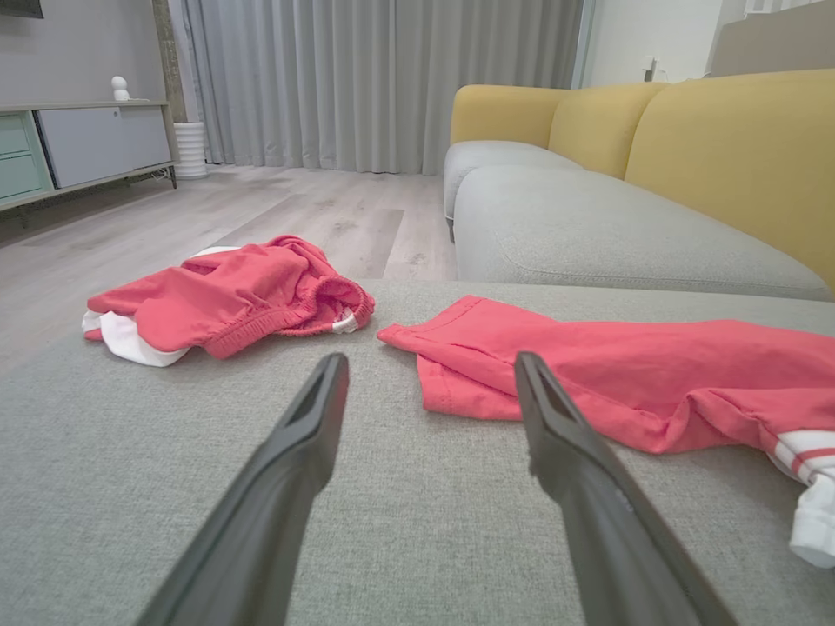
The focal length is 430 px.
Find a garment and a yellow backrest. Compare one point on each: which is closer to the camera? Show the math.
Garment: at (249, 292), depth ~ 30.0 cm
Yellow backrest: at (829, 157), depth ~ 73.5 cm
Depths: 30.0 < 73.5
Answer: garment
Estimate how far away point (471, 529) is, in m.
0.191
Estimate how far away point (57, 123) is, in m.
1.756
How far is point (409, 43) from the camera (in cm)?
327.2
